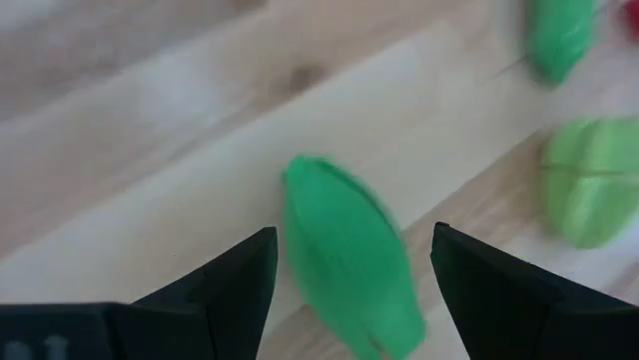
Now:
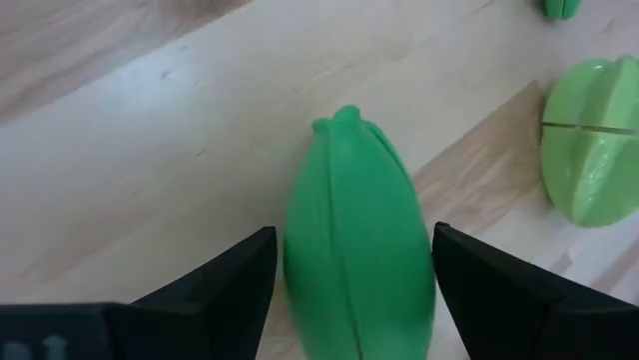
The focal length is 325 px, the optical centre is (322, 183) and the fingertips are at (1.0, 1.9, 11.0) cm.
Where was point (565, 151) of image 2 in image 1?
[561, 188]
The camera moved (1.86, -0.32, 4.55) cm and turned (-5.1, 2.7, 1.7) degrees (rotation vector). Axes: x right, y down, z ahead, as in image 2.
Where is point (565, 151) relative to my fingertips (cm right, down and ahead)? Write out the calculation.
In image 1: (561, 188)
Lens distortion: small
With the camera's turn undone = (561, 188) rotated by (5.1, -2.7, -1.7) degrees = (539, 153)
Shift in x = 539 − 565 = -26 px
Pixels from centre = 539 − 322 = 217 px
Depth = (focal length × move right − pixels from centre × move ahead) ÷ shift = (325 × 1.86 − 217 × 4.55) ÷ (-26) = (604.5 − 987.35) ÷ (-26) = -382.85 ÷ (-26) = 14.7 cm
Right of the camera ≈ 11.2 cm
Down from the camera ≈ -1.5 cm
From the fingertips = (right, down, depth) − fingertips = (11.2, -1.5, 14.7) − (1.0, 1.9, 11.0) = (10.2, -3.4, 3.7) cm
Would closing now pinch that exact spot? no
